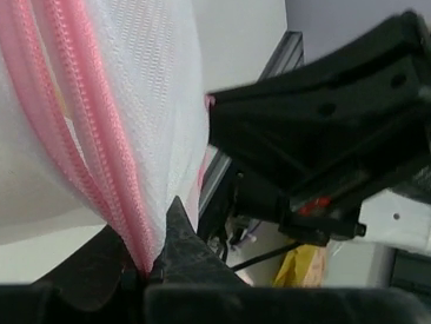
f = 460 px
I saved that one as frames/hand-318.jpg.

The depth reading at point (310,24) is 72.3 centimeters.
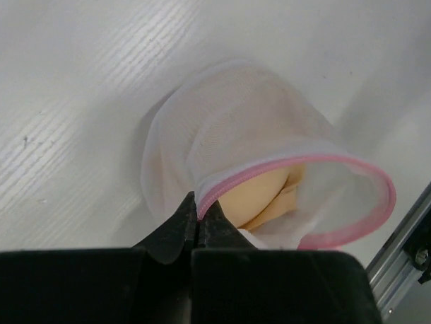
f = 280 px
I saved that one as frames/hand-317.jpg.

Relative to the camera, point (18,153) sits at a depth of 19.9 centimeters.
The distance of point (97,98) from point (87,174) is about 6.1 centimeters.
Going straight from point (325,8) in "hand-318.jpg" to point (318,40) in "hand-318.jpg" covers 5.6 centimeters.
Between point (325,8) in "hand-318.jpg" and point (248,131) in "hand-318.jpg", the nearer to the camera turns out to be point (248,131) in "hand-318.jpg".
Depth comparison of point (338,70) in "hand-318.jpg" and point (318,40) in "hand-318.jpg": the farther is point (318,40) in "hand-318.jpg".
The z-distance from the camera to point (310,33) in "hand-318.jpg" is 73.5 centimeters.
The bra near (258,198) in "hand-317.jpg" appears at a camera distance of 23.2 centimeters.
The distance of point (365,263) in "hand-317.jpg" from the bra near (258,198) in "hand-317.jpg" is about 27.0 centimeters.
